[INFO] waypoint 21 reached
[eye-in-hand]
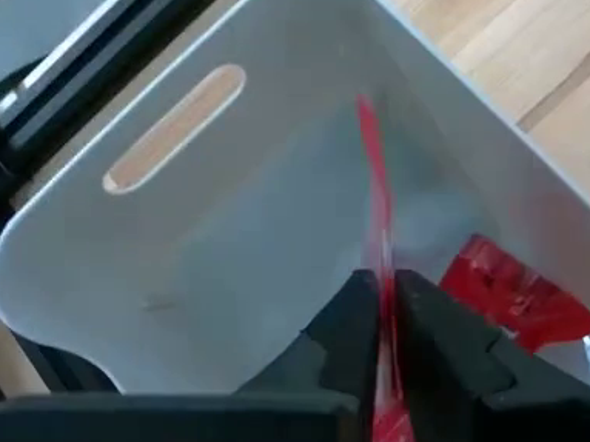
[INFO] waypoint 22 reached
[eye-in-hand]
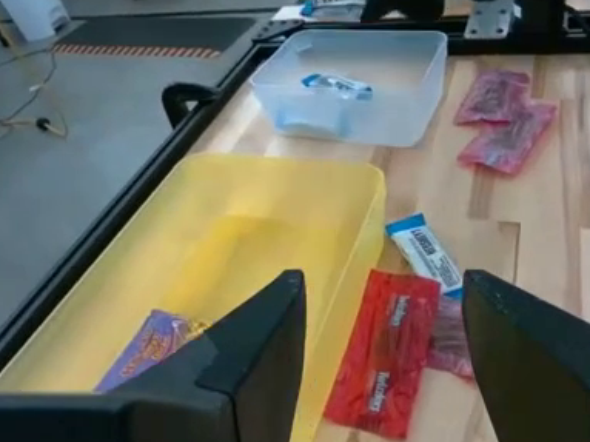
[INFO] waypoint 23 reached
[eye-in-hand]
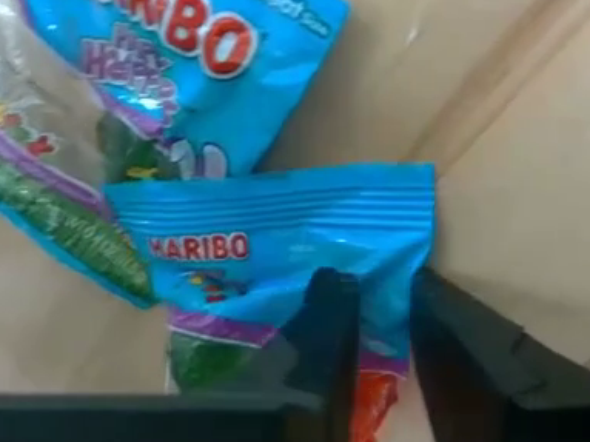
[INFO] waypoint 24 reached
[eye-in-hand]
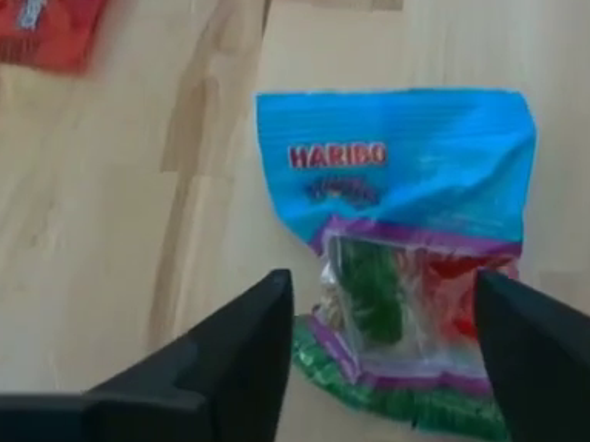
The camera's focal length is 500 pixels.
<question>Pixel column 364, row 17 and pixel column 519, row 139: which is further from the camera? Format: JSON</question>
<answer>{"estimate": "pixel column 364, row 17"}</answer>
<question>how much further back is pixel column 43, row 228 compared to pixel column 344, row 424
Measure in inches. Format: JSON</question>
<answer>{"estimate_in": 0.9}</answer>
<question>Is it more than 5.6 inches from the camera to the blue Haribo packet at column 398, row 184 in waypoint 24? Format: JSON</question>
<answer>{"estimate": false}</answer>
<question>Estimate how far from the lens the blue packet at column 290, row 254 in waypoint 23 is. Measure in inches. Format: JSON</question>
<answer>{"estimate_in": 3.9}</answer>
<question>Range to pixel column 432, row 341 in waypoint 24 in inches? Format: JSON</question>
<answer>{"estimate_in": 4.4}</answer>
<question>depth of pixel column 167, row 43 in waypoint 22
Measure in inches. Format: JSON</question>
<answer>{"estimate_in": 123.9}</answer>
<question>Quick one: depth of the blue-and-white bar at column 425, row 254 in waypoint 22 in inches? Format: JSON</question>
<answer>{"estimate_in": 14.6}</answer>
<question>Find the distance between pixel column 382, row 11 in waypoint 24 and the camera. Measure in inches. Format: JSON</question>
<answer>{"estimate_in": 6.2}</answer>
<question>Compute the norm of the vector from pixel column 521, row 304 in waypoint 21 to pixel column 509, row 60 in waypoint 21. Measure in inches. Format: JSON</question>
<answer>{"estimate_in": 3.8}</answer>
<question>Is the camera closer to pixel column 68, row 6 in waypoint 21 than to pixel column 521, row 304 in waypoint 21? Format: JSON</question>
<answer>{"estimate": false}</answer>
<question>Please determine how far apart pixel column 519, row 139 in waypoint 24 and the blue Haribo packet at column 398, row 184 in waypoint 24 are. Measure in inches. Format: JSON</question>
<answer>{"estimate_in": 1.2}</answer>
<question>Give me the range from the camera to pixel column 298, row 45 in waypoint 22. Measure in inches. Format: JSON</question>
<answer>{"estimate_in": 23.1}</answer>
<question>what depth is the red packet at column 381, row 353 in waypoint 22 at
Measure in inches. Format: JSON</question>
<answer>{"estimate_in": 12.7}</answer>
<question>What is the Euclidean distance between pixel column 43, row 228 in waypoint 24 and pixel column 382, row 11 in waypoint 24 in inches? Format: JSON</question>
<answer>{"estimate_in": 4.8}</answer>
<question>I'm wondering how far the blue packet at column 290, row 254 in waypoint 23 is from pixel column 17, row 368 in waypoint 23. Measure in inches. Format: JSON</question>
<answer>{"estimate_in": 4.7}</answer>
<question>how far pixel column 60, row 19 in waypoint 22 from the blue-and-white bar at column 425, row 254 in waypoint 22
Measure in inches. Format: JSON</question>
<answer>{"estimate_in": 164.7}</answer>
